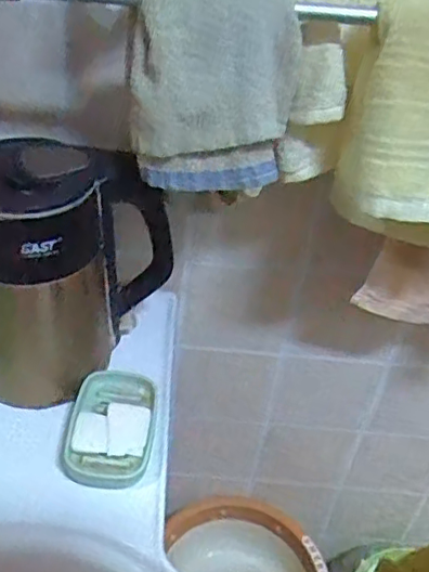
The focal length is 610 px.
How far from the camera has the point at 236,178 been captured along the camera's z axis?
52.0 centimetres

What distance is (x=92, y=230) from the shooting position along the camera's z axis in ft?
1.879

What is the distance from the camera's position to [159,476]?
1.927 ft

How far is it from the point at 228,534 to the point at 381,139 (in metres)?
0.750

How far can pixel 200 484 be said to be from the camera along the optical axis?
102.1 centimetres

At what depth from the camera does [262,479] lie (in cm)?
102.3

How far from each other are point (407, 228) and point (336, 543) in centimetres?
73.7

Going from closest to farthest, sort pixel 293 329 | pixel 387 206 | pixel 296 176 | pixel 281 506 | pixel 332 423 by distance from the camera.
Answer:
pixel 387 206 < pixel 296 176 < pixel 293 329 < pixel 332 423 < pixel 281 506

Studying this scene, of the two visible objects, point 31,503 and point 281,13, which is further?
point 31,503

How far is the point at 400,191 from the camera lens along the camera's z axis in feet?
1.743

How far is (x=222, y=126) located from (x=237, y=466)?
656 mm

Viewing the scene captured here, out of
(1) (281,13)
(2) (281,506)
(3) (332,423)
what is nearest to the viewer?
(1) (281,13)

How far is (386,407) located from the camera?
0.928 metres

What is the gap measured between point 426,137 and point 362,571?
2.628ft

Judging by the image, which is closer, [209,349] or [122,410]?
[122,410]

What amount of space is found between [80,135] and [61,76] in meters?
0.069

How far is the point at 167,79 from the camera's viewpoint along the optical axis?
1.567 feet

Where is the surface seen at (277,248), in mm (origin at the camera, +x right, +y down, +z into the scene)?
(73, -44, 717)

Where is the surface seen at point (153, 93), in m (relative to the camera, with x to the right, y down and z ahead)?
(-0.049, -0.154, 0.483)

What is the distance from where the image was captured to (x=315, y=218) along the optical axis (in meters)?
0.664

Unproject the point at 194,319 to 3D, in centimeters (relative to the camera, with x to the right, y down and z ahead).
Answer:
(-2.7, 4.4, 81.8)

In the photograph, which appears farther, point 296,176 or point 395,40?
point 296,176

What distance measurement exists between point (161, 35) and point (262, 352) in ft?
1.639
